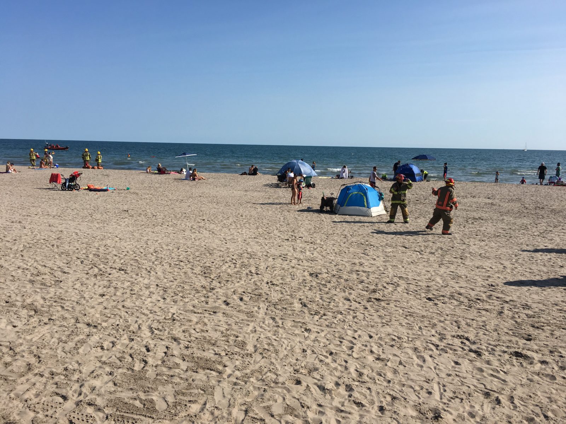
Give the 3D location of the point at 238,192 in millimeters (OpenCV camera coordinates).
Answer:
(-2446, -1110, 21891)

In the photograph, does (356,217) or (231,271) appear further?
(356,217)

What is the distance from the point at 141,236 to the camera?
11.1 meters

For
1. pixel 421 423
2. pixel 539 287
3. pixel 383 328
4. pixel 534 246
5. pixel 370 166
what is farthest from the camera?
pixel 370 166

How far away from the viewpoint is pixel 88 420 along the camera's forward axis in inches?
156

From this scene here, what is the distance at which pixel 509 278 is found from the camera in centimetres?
826

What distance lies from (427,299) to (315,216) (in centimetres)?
824

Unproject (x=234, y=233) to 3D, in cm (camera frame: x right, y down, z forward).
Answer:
(-146, 63, 1185)

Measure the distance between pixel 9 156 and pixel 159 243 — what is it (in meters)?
59.4

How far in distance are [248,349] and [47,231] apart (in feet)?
28.2

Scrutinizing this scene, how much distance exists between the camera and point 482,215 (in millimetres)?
15672

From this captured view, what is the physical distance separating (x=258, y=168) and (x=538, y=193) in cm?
2926

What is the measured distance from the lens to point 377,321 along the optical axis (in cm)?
622

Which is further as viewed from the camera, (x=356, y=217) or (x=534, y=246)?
(x=356, y=217)

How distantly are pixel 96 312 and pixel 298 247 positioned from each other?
17.6 feet

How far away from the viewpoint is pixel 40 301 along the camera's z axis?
656 cm

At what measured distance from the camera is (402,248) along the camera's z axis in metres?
10.5

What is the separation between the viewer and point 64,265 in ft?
27.4

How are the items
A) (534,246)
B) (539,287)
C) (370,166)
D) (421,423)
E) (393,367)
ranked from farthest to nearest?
(370,166) → (534,246) → (539,287) → (393,367) → (421,423)

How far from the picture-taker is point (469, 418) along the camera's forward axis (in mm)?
4129

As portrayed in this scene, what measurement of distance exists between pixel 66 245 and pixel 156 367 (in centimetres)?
634

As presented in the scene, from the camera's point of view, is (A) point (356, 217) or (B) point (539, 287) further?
(A) point (356, 217)

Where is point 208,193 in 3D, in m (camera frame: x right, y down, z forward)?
(-3.98, -1.01, 21.09)
